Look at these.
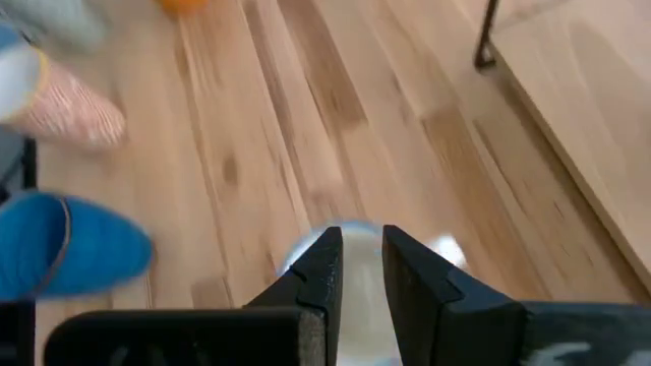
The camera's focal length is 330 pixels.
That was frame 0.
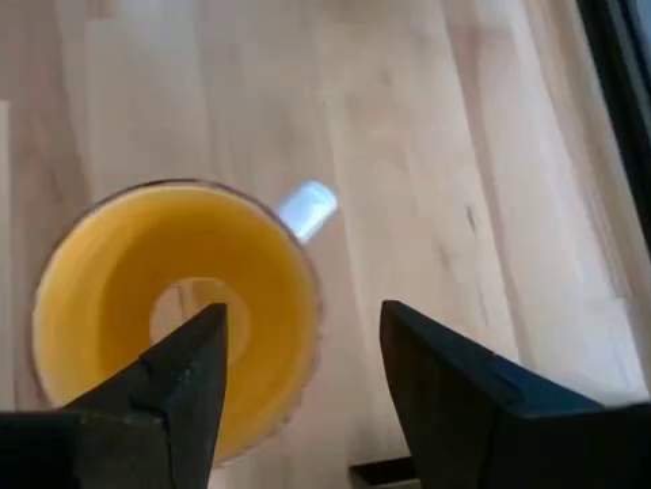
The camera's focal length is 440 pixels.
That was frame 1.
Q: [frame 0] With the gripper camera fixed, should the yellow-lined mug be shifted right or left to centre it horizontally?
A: right
